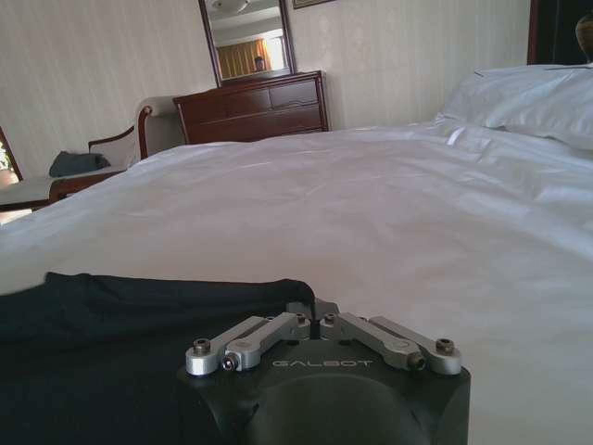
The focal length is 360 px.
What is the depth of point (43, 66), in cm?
320.4
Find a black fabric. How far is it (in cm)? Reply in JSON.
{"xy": [67, 164], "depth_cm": 315.0}
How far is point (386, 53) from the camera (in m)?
2.80
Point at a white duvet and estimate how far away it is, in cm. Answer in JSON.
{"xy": [449, 229], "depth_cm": 34.8}
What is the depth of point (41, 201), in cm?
289.9
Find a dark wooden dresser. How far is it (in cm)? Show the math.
Location: (256, 110)
Endpoints: (180, 119), (324, 100)
Size in the image = √((324 - 180)² + (119 - 100)²) = 145 px
True size ≈ 109.4 cm
Distance from the camera = focal length × true size / size in the image = 360 × 109.4 / 145 = 271.6 cm
